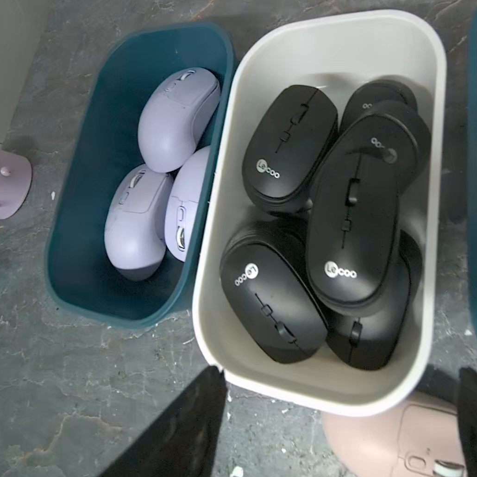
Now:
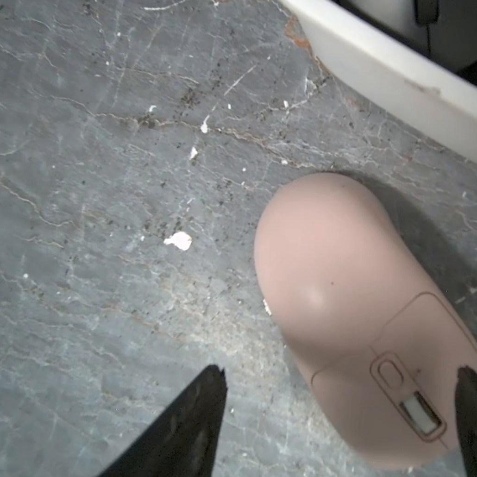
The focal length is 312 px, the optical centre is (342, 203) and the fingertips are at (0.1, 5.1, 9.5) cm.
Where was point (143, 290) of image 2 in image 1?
out of view
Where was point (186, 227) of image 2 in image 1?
[238, 462]
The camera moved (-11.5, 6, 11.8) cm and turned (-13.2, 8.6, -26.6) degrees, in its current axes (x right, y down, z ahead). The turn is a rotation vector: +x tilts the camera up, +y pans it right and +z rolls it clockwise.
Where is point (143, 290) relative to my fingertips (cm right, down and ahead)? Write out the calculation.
Match in image 1: out of view, so can't triangulate
Estimated depth ≈ 14.4 cm
Right of the camera ≈ -9.2 cm
Down from the camera ≈ 3.7 cm
Offset = (right, down, depth) - fingertips = (-9.2, 3.7, 14.4) - (0.1, 5.1, 9.5) = (-9.3, -1.4, 4.9) cm
If I closed now, would that point be between the fingertips? no
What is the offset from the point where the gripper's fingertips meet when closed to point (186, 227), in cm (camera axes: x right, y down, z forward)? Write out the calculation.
Match in image 1: (238, 462)
Lens distortion: small, but non-square pixels can throw off triangulation
Estimated depth ≈ 14.5 cm
Right of the camera = (x - centre x) × depth / focal length = (186 - 342) × 14.5 / 312 = -7.2 cm
Down from the camera = (y - centre y) × depth / focal length = (227 - 203) × 14.5 / 312 = 1.1 cm
Offset = (right, down, depth) - fingertips = (-7.2, 1.1, 14.5) - (0.1, 5.1, 9.5) = (-7.3, -4.0, 5.0) cm
If I closed now, would that point be between the fingertips? no
